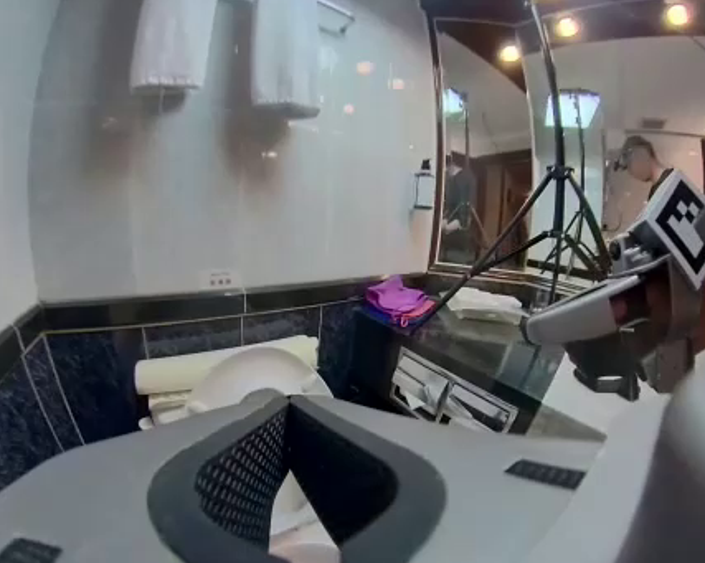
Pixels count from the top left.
The camera's distance to the spot at pixel (395, 111) comes out to 719 mm.
Seen from the camera, the spot at pixel (170, 352) lies at a depth of 459 mm.
Checking the spot at pixel (149, 142) against the spot at pixel (413, 71), the one with less depth is the spot at pixel (149, 142).
Out of the spot at pixel (291, 223) and the spot at pixel (208, 388), the one further from the camera is the spot at pixel (291, 223).
The direct distance between the spot at pixel (170, 352) and the spot at pixel (101, 253) works out to 271 mm.
The distance between the lens and the spot at pixel (101, 253) is 324 mm.
